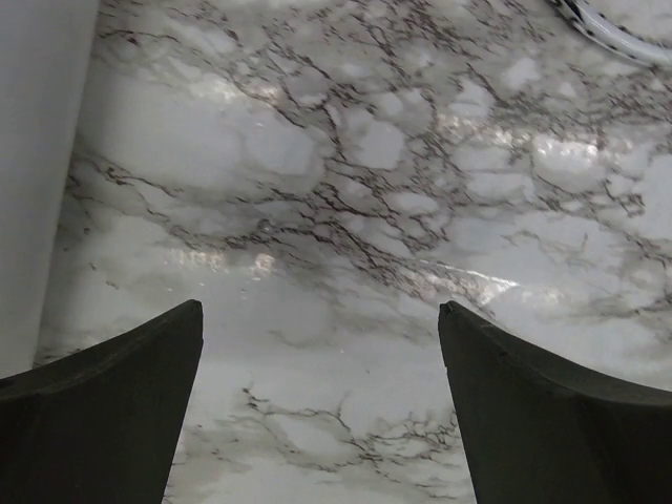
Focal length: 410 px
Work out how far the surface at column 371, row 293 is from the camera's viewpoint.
Roughly 20.9 centimeters from the viewpoint.
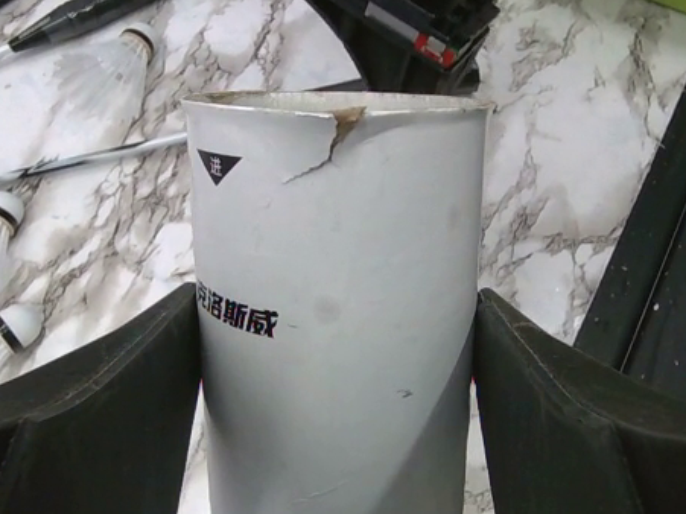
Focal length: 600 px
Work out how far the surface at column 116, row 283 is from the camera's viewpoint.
Roughly 40.0 centimeters from the viewpoint.
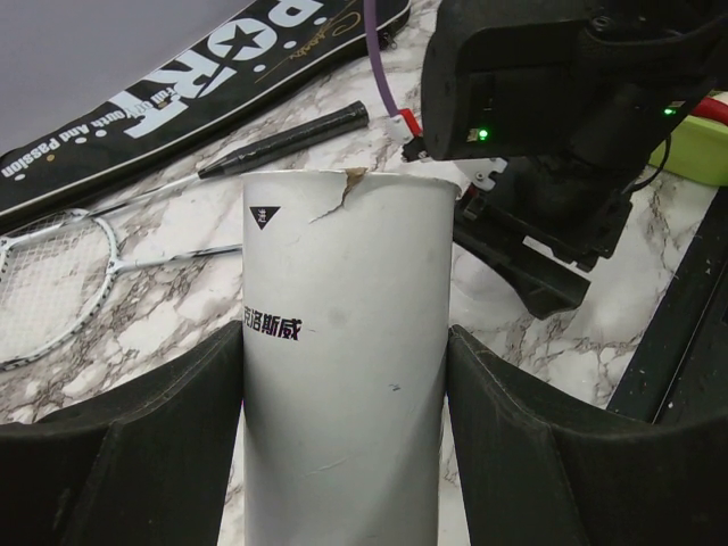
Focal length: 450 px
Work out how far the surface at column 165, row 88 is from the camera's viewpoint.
Roughly 60.0 centimeters from the viewpoint.
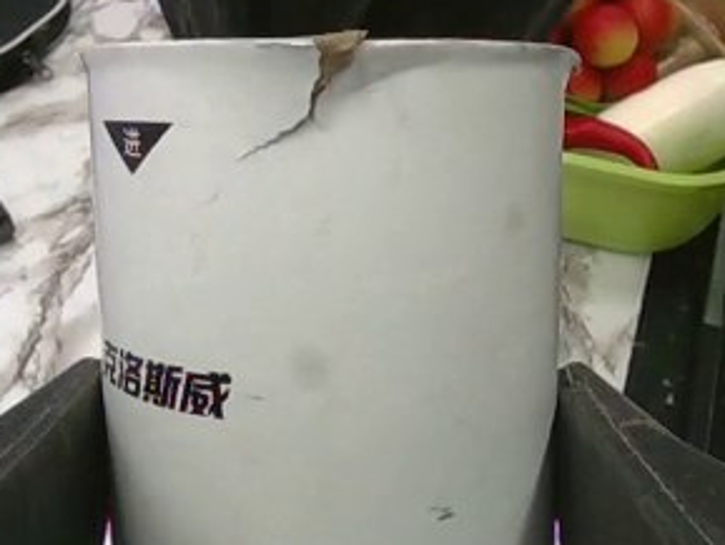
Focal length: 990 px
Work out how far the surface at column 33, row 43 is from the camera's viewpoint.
Roughly 70.9 centimeters from the viewpoint.
